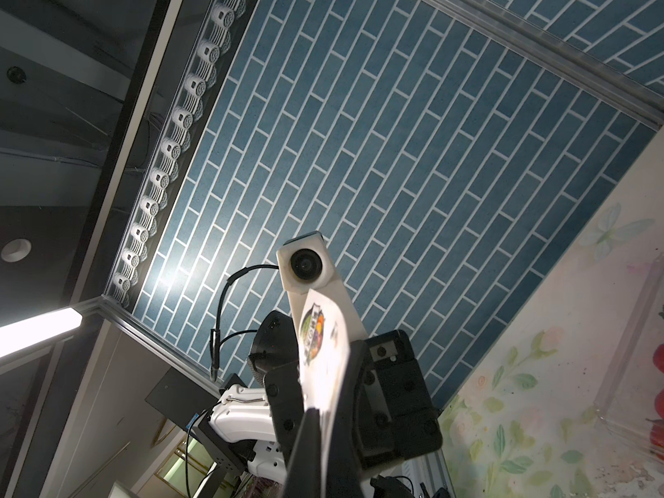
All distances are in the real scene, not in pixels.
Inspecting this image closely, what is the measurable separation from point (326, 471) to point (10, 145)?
249.6 cm

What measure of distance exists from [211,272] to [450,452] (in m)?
0.67

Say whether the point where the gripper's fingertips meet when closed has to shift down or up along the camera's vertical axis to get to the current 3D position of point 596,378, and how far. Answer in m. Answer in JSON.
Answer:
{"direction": "down", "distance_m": 0.107}

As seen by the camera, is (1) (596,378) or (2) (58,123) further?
(2) (58,123)

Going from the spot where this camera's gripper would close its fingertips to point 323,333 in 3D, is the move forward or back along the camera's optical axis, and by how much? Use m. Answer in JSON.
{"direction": "forward", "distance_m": 0.019}

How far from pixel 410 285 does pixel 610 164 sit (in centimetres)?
44.7

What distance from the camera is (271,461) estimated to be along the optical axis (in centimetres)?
40.4

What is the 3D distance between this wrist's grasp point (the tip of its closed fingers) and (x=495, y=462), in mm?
517

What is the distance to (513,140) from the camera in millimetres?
618

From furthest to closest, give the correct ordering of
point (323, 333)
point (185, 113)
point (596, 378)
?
1. point (185, 113)
2. point (596, 378)
3. point (323, 333)

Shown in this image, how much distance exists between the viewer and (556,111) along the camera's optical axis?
1.971 feet

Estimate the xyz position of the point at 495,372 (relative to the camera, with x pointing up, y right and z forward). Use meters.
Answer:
(-0.227, 0.319, 0.565)

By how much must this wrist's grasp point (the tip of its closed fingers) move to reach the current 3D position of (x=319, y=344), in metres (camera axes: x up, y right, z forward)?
(0.018, 0.000, 0.017)

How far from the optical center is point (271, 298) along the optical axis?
2.408ft

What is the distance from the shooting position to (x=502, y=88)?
0.61m

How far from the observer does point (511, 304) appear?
656 mm

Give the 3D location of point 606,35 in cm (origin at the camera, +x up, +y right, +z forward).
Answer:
(33.0, 45.1, 50.5)

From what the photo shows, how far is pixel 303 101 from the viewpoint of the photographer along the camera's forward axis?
0.67 metres

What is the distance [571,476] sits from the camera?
1.146 feet

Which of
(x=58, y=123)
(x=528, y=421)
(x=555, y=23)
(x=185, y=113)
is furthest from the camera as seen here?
(x=58, y=123)

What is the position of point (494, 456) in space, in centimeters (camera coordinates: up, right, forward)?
(-31.5, 26.1, 46.1)

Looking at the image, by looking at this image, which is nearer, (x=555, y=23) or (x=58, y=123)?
(x=555, y=23)

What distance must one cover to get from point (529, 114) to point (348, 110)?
37.1cm

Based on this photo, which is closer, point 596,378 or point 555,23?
point 596,378

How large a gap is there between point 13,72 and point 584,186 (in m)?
2.60

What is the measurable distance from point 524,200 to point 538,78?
0.736ft

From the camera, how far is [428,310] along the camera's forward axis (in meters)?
0.68
